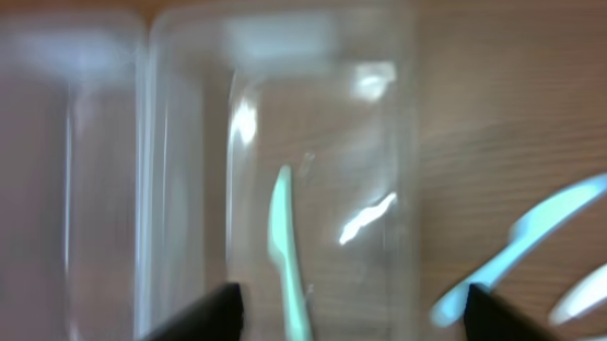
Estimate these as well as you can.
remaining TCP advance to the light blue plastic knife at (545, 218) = 19.3 centimetres.
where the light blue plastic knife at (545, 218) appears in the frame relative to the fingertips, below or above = Above.
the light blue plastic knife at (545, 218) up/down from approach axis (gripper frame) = Down 9.2 centimetres.
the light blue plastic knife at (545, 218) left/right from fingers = Right 17.1 centimetres.
